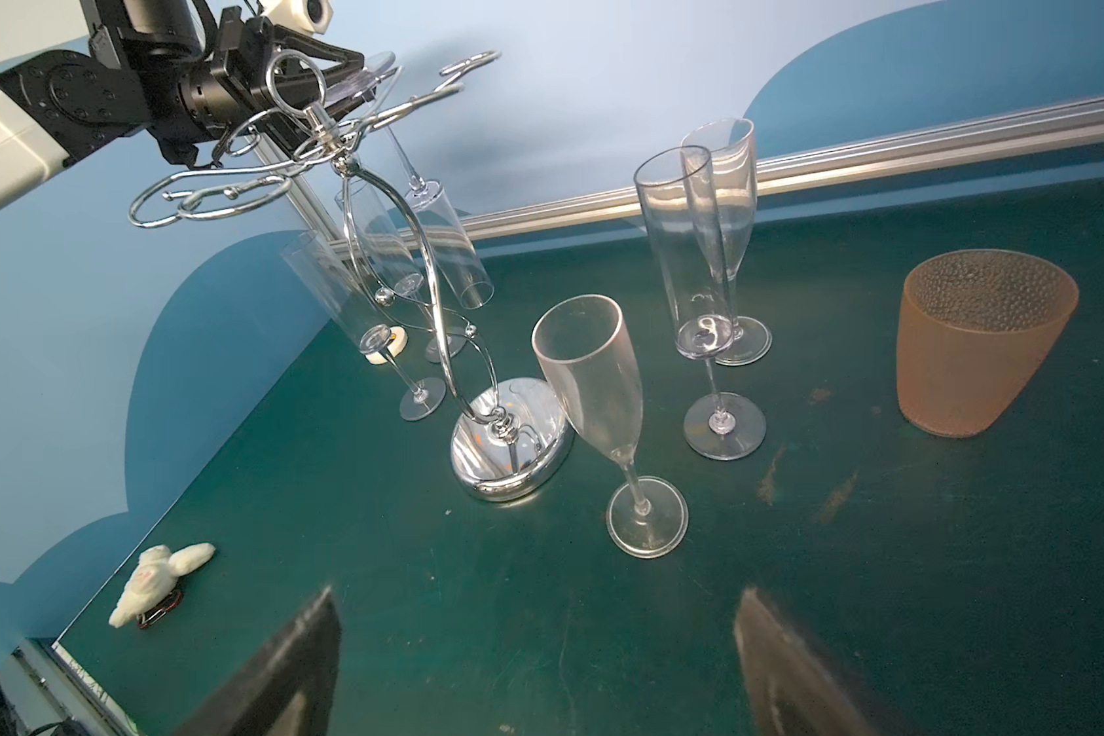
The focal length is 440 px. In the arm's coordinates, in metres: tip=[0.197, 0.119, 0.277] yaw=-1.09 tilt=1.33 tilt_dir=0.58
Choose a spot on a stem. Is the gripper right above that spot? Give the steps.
Stem: pixel (640, 500)
Spot straight below the gripper: below the picture
Gap right in the picture ≈ 0.010 m
Gap up in the picture ≈ 0.165 m
Picture right, in the arm's axes = (cos(yaw), sin(yaw)) = (cos(-1.09), sin(-1.09)) = (0.462, -0.887)
Picture up, in the arm's axes = (-sin(yaw), cos(yaw)) = (0.887, 0.462)
Move = gap right × picture right + gap up × picture up = 0.010 × (0.462, -0.887) + 0.165 × (0.887, 0.462) = (0.151, 0.067) m
Target = tip + move = (0.197, 0.119) + (0.151, 0.067) = (0.348, 0.186) m
Length of the move = √(0.151² + 0.067²) = 0.165 m
Lined up (within 0.02 m)? 0.165 ≥ 0.02, so no
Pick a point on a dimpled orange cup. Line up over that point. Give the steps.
Dimpled orange cup: pixel (985, 301)
Spot straight below the gripper: below the picture
Gap right in the picture ≈ 0.278 m
Gap up in the picture ≈ 0.217 m
Picture right, in the arm's axes = (cos(yaw), sin(yaw)) = (cos(-1.09), sin(-1.09)) = (0.462, -0.887)
Picture up, in the arm's axes = (-sin(yaw), cos(yaw)) = (0.887, 0.462)
Move = gap right × picture right + gap up × picture up = 0.278 × (0.462, -0.887) + 0.217 × (0.887, 0.462) = (0.321, -0.146) m
Target = tip + move = (0.197, 0.119) + (0.321, -0.146) = (0.518, -0.027) m
Length of the move = √(0.321² + (-0.146)²) = 0.353 m
Lined up to begin with (within 0.02 m)? 0.353 ≥ 0.02, so no
